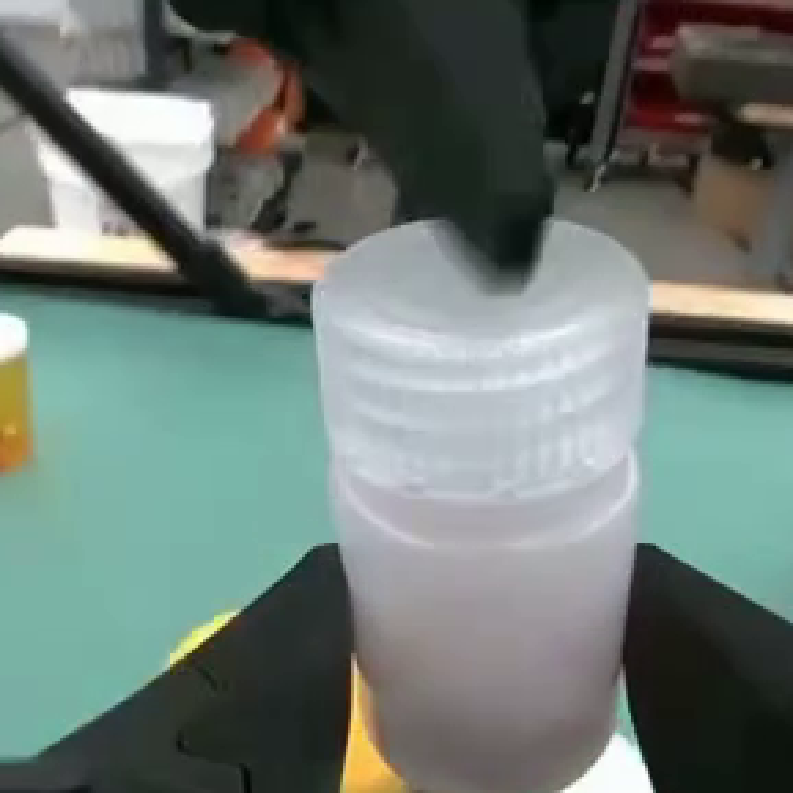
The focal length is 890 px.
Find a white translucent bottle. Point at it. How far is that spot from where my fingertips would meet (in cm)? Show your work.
Where the fingertips would meet: pixel (479, 578), depth ≈ 10.9 cm
White translucent bottle: pixel (484, 380), depth ≈ 7.5 cm
Forward = object depth - fingertip depth = 7.5 - 10.9 = -3.4 cm
Right of the fingertips ≈ -0.3 cm
Down from the fingertips ≈ -2.2 cm
Straight-line distance = sqrt(forward^2 + right^2 + down^2) = sqrt((-3.4)^2 + (-0.3)^2 + (-2.2)^2) = 4.1 cm
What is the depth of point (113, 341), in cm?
54.5
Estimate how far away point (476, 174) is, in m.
0.07
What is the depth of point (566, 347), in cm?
7.5
